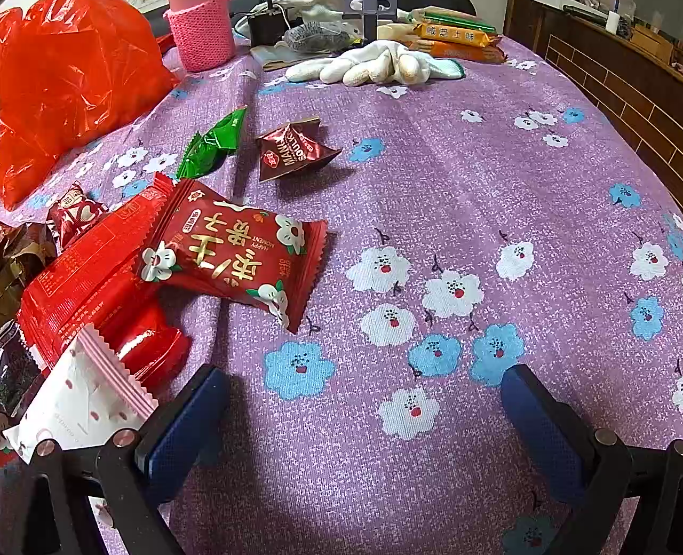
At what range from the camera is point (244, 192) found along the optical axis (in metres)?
0.174

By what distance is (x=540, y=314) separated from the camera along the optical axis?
0.117 m

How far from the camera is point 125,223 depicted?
0.129 m

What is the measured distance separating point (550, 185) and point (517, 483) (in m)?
0.163

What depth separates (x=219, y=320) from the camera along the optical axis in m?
0.128

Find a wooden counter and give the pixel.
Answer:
(674,109)

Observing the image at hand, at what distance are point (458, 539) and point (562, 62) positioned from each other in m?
1.258

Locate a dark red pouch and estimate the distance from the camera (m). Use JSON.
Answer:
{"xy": [293, 150], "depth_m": 0.169}

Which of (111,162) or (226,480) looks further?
(111,162)

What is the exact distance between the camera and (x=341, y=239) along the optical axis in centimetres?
14.8

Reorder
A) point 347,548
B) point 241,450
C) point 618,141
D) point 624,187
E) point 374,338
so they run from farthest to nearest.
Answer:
point 618,141 → point 624,187 → point 374,338 → point 241,450 → point 347,548

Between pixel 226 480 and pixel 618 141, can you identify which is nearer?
pixel 226 480

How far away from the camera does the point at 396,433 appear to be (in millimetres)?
99

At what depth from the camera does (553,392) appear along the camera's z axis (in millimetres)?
98

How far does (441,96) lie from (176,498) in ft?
0.986

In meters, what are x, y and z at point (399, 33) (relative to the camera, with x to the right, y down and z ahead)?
(0.068, -0.303, 0.322)

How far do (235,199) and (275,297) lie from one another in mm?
78

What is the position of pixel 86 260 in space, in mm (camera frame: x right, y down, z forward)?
(-115, -7, 114)

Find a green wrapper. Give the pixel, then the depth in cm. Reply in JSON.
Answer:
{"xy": [212, 144], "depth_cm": 17.8}

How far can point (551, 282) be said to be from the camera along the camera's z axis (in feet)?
0.409
